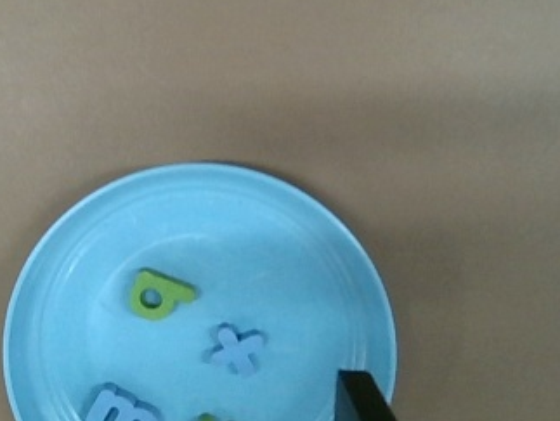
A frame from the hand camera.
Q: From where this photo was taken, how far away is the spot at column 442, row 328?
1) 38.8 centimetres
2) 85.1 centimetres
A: 1
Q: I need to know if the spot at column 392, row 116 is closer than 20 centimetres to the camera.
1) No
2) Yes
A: 1
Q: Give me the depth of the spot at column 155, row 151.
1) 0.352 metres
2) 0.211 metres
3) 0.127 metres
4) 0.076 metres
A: 1
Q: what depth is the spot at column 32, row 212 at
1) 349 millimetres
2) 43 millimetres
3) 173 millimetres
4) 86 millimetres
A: 1
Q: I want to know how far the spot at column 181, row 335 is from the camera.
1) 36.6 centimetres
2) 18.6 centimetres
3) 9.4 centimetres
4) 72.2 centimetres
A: 1
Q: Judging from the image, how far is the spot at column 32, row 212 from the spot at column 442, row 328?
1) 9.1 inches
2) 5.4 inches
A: 1
